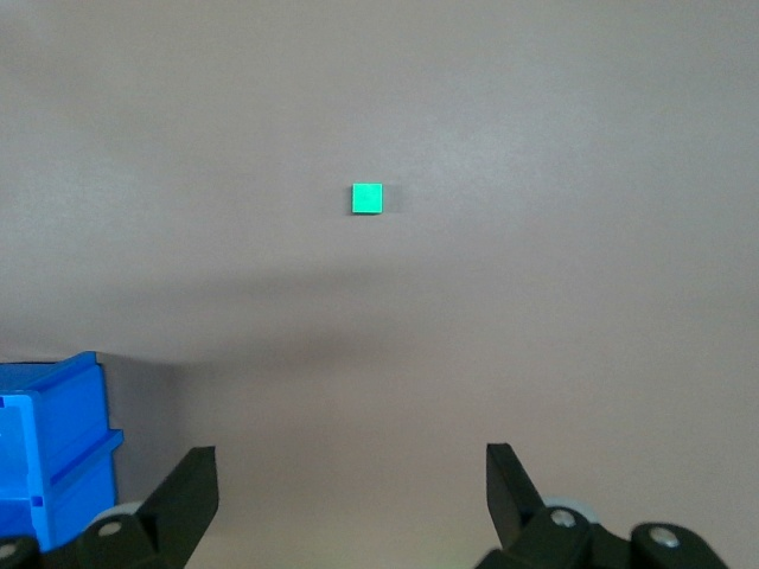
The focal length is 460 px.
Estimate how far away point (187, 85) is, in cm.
56.5
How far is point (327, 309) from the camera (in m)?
0.61
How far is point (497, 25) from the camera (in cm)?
54.2
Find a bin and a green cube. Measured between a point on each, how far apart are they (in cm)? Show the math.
Bin: pixel (53, 440), depth ≈ 53.9 cm
Green cube: pixel (369, 197), depth ≈ 56.1 cm
Gap in the image plane ≈ 47.4 cm
Depth gap = 56.1 - 53.9 = 2.2 cm
Straight-line distance = √(gap in the image plane² + depth gap²) = √(47.4² + 2.2²) = 47.5 cm
